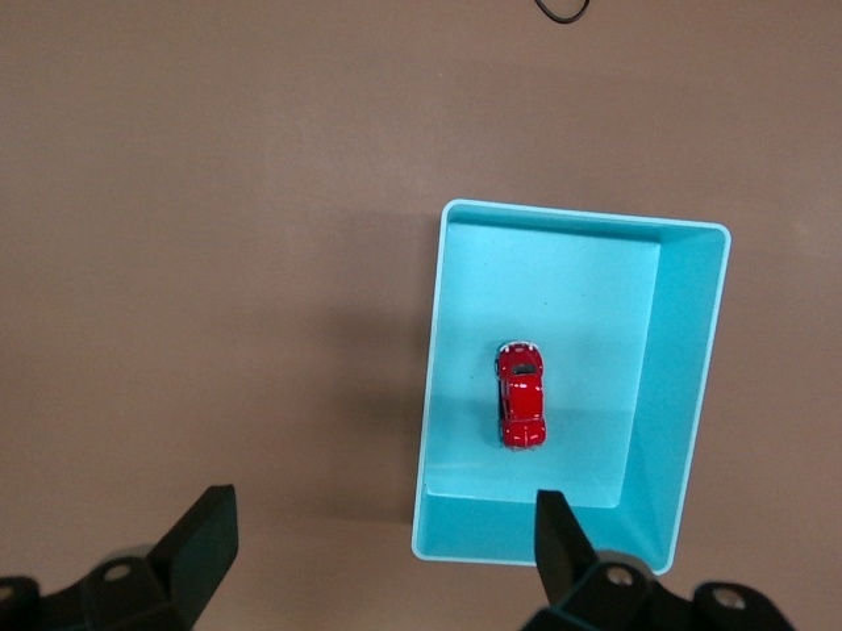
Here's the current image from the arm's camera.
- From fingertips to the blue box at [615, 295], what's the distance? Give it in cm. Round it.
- Around 43 cm to the blue box.
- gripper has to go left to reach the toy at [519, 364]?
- No
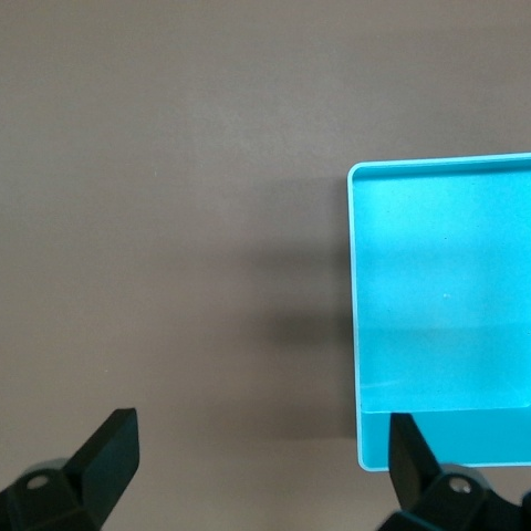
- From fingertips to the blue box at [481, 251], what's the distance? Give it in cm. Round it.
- Around 42 cm to the blue box.
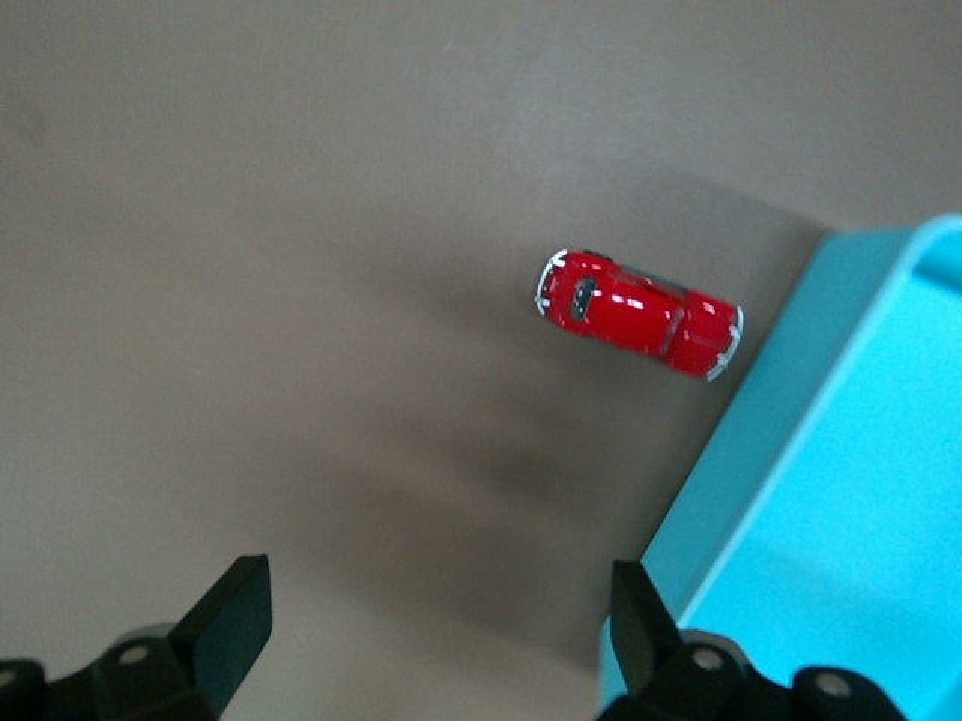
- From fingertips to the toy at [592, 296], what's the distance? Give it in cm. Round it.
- Around 18 cm to the toy at [592, 296].
